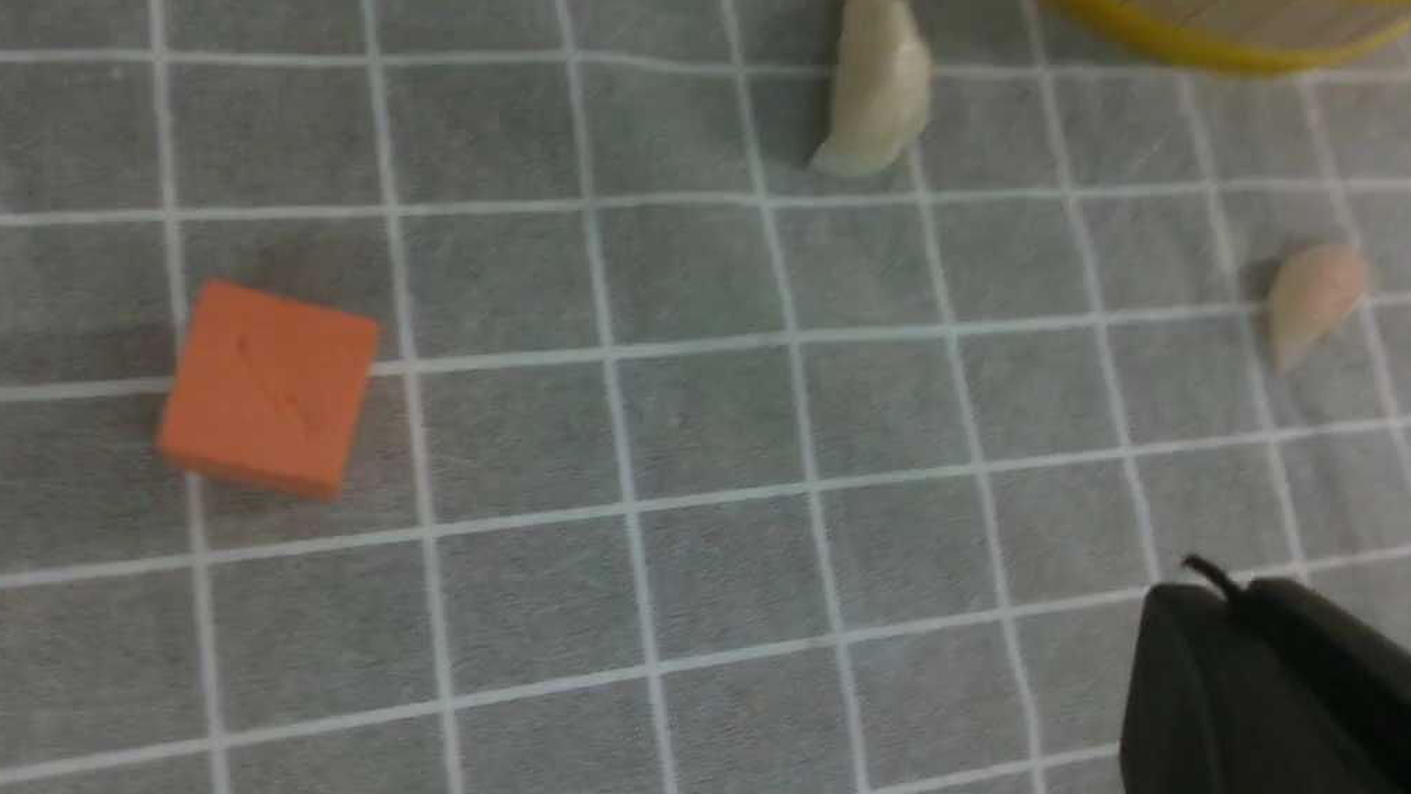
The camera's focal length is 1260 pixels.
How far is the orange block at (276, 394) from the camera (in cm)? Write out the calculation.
True span: about 3.5 cm
Opposite edges: (179, 369), (356, 415)
Apparent span = sqrt((356 - 179)^2 + (415 - 369)^2) = 183 px
Depth = focal length * true span / apparent span = 1260 * 3.5 / 183 = 24.1 cm
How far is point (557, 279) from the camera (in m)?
0.317
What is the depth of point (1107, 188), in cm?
38.4
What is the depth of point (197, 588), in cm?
27.3
